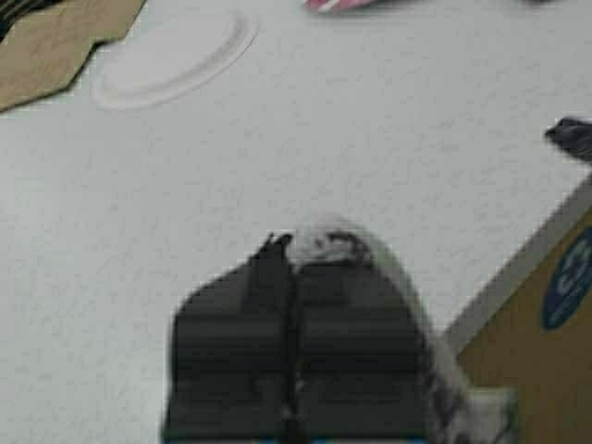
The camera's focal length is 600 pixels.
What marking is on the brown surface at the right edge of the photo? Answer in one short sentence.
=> It has a blue oval with a pale symbol inside it.
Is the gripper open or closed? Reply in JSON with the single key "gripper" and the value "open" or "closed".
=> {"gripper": "closed"}
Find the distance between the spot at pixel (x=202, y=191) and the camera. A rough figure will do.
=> It's 19 in away.
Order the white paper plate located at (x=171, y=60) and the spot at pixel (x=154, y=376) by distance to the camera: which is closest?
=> Going with the spot at pixel (x=154, y=376).
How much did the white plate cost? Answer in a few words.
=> Can't tell from the photo.
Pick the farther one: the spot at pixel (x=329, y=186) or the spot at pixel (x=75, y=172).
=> The spot at pixel (x=75, y=172), by depth.
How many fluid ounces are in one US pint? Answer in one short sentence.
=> One US pint is 16 US fluid ounces.
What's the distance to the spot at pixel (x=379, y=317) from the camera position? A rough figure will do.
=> Around 4 in.
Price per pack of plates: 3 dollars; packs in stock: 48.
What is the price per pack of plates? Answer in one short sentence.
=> The price per pack of plates is 3 dollars.
